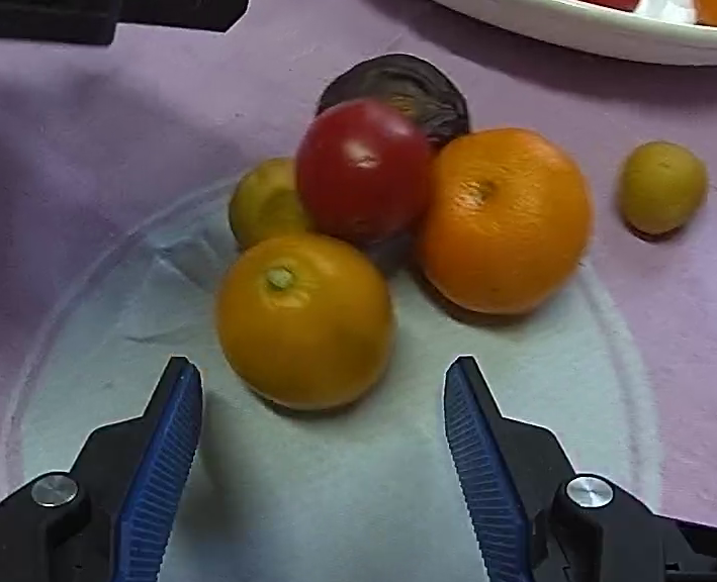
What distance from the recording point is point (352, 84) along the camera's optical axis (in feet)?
0.54

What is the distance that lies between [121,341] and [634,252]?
137 millimetres

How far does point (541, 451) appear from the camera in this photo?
0.09 m

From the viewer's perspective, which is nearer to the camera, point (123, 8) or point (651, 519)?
point (651, 519)

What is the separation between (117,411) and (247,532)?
1.64 inches

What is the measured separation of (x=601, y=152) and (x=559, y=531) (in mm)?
136

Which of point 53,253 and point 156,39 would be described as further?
point 156,39

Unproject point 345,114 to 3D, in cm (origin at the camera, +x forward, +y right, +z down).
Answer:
(12.5, -0.3, -3.6)

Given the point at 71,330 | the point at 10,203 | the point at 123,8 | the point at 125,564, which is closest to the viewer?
the point at 125,564

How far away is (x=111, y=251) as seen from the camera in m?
0.16

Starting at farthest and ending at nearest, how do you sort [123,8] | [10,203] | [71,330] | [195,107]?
[195,107] → [10,203] → [71,330] → [123,8]

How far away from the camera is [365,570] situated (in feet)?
0.39

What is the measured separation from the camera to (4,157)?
18.1 centimetres

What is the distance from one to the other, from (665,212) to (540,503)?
0.10 metres

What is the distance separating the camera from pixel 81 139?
0.18 meters

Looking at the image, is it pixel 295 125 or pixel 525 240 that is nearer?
pixel 525 240

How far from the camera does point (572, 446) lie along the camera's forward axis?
0.13 metres

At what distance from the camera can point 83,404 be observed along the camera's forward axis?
0.450 ft

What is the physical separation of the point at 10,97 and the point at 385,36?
0.464 ft

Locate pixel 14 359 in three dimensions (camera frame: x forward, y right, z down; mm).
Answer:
(143, -87, 20)

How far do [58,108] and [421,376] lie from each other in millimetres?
153

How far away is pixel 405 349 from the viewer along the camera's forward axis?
0.484 ft

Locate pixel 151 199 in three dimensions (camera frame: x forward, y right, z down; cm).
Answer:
(17.2, -6.0, -2.6)
